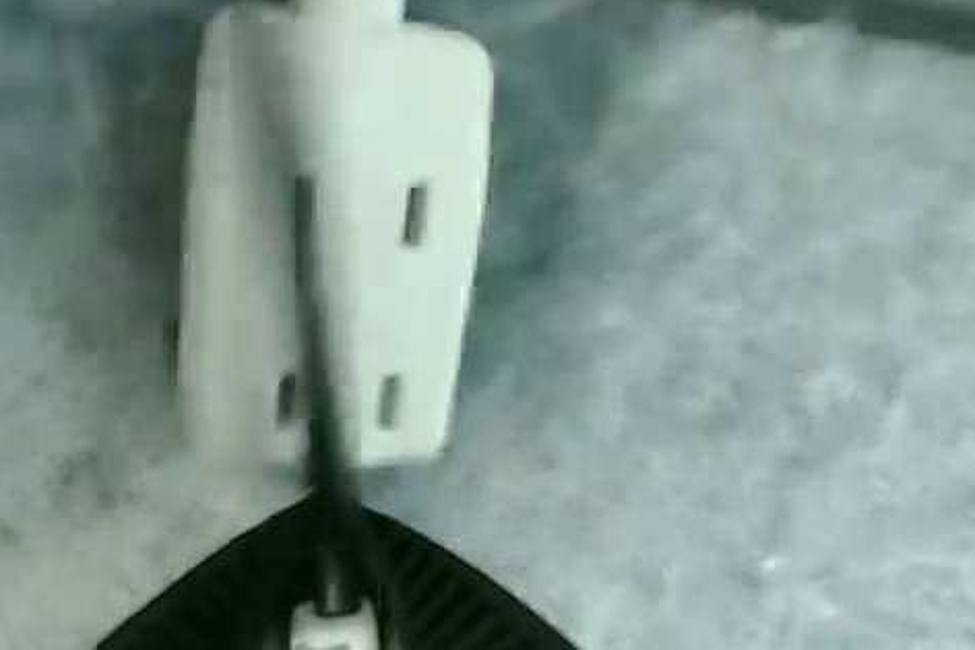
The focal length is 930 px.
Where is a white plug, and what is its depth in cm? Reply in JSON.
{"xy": [356, 100], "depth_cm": 9.2}
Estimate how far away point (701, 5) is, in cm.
11.6
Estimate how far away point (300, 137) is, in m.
0.092
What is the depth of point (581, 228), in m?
0.121
